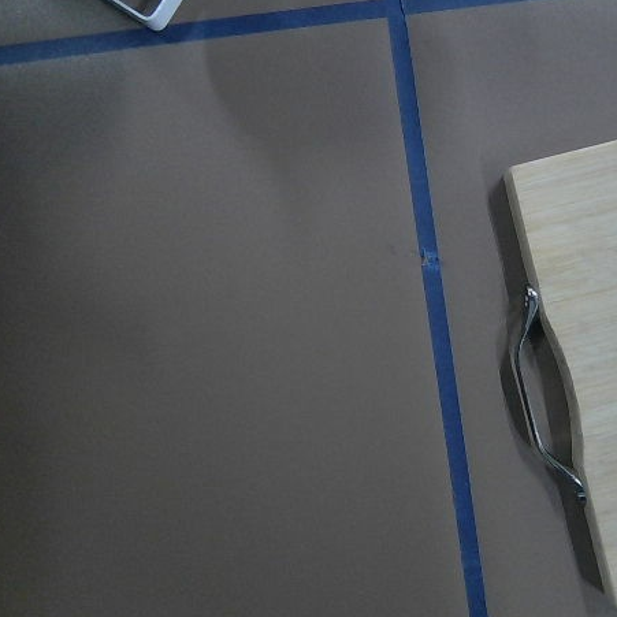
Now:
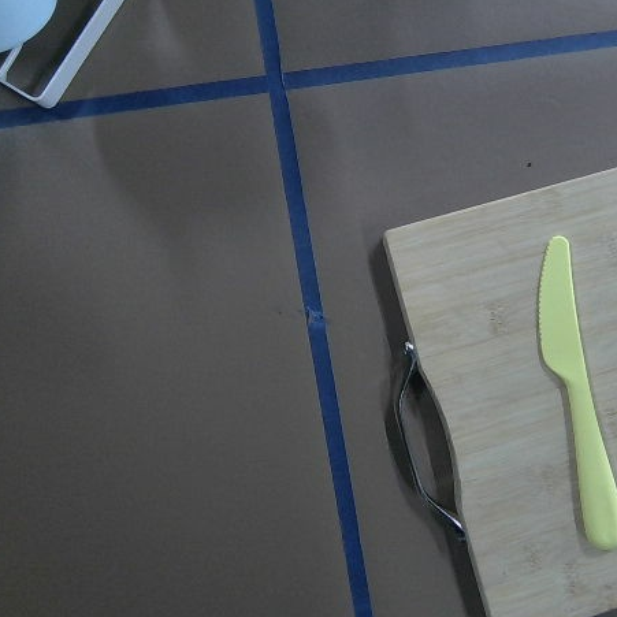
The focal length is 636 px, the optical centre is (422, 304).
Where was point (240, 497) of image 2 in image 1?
[349, 444]
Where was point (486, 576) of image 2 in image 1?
[606, 537]
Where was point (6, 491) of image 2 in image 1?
[112, 429]
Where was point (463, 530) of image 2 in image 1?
[583, 487]
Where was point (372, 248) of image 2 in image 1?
[493, 186]
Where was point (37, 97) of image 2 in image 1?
[148, 17]
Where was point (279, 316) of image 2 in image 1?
[393, 256]
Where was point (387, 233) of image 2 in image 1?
[513, 169]
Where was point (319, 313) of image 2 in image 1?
[434, 255]
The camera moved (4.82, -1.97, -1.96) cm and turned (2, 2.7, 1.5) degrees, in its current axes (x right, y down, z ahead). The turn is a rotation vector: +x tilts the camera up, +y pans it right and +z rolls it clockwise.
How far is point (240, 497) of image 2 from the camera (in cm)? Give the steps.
Match in image 1: (349, 444)
Lens distortion: small
With the camera's turn undone = (349, 444) rotated by (-2, -2.7, -1.5) degrees = (322, 471)
Parallax in x = 322 - 240 = 82 px
Pixels from centre = 322 - 422 = -100 px
Depth = (focal length * move right - pixels from centre * move ahead) / parallax = (636 * 4.82 - (-100) * (-1.96)) / 82 = (3065.52 - 196) / 82 = 2869.52 / 82 = 35.0 cm
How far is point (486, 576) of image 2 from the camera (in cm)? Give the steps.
Match in image 1: (606, 537)
Lens distortion: small
With the camera's turn undone = (606, 537) rotated by (-2, -2.7, -1.5) degrees = (582, 555)
Parallax in x = 582 - 486 = 96 px
Pixels from centre = 582 - 422 = 160 px
Depth = (focal length * move right - pixels from centre * move ahead) / parallax = (636 * 4.82 - 160 * (-1.96)) / 96 = (3065.52 - (-313.6)) / 96 = 3379.12 / 96 = 35.2 cm
